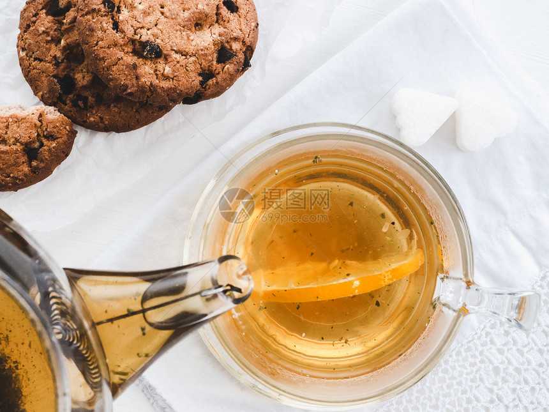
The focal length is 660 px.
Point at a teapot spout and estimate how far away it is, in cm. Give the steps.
Pixel: (156, 308)
Endpoints: (96, 329), (249, 274)
Apparent size = sqrt((249 - 96)^2 + (329 - 274)^2) = 163 px
Real size ≈ 4.4 cm
Distance = focal length * real size / apparent size = 660 * 4.4 / 163 = 17.8 cm
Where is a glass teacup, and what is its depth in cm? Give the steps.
Pixel: (358, 261)
Endpoints: (218, 174), (447, 348)
Apparent size = sqrt((447 - 218)^2 + (348 - 174)^2) = 288 px
Real size ≈ 9.8 cm
Distance = focal length * real size / apparent size = 660 * 9.8 / 288 = 22.5 cm
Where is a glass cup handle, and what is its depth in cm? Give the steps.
Pixel: (491, 302)
Endpoints: (440, 290), (538, 311)
Apparent size = sqrt((538 - 440)^2 + (311 - 290)^2) = 100 px
Real size ≈ 3.0 cm
Distance = focal length * real size / apparent size = 660 * 3.0 / 100 = 19.8 cm
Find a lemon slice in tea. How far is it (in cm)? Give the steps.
Pixel: (333, 278)
Endpoints: (254, 290), (422, 263)
Apparent size = sqrt((422 - 254)^2 + (290 - 263)^2) = 170 px
Real size ≈ 5.7 cm
Distance = focal length * real size / apparent size = 660 * 5.7 / 170 = 22.1 cm
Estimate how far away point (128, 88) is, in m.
0.210
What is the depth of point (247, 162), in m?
0.219
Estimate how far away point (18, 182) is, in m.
0.222
